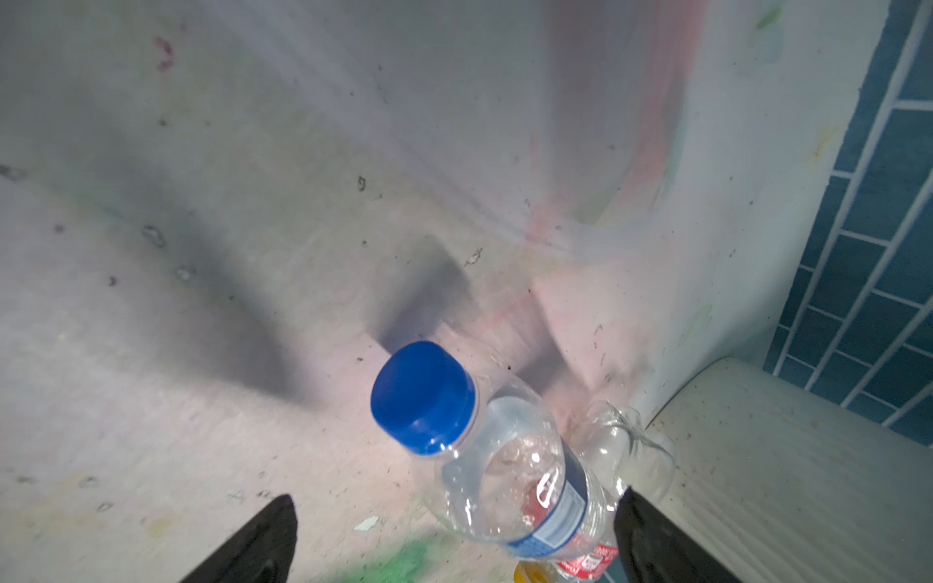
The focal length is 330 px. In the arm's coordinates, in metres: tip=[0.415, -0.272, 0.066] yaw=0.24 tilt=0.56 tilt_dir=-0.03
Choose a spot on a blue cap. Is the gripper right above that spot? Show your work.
Blue cap: pixel (423, 402)
Spot straight below the gripper: (384, 389)
Offset right in the image ≈ 0.002 m
Offset up in the image ≈ 0.023 m, ignoring height (the point only appears below the landing spot because of the viewpoint)
Image right, in the arm's axes = (cos(yaw), sin(yaw)) = (cos(0.24), sin(0.24)) = (0.971, 0.238)
Image up, in the arm's axes = (-sin(yaw), cos(yaw)) = (-0.238, 0.971)
Move = offset right · image right + offset up · image up = 0.002 · (0.971, 0.238) + 0.023 · (-0.238, 0.971) = (-0.004, 0.023) m
Goal = tip + move = (0.415, -0.272) + (-0.004, 0.023) = (0.411, -0.249) m
Distance to move = √((-0.004)² + 0.023²) = 0.023 m
Lined up (within 0.02 m)? 0.023 ≥ 0.02, so no
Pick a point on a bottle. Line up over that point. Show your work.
Bottle: pixel (507, 487)
Spot straight below the gripper: (384, 389)
Offset right in the image ≈ 0.026 m
Offset up in the image ≈ -0.018 m
Image right, in the arm's axes = (cos(yaw), sin(yaw)) = (cos(0.24), sin(0.24)) = (0.971, 0.238)
Image up, in the arm's axes = (-sin(yaw), cos(yaw)) = (-0.238, 0.971)
Move = offset right · image right + offset up · image up = 0.026 · (0.971, 0.238) + (-0.018) · (-0.238, 0.971) = (0.030, -0.011) m
Goal = tip + move = (0.415, -0.272) + (0.030, -0.011) = (0.445, -0.283) m
Distance to move = √(0.030² + (-0.011)²) = 0.032 m
Lined up before the move (within 0.02 m)? 0.032 ≥ 0.02, so no
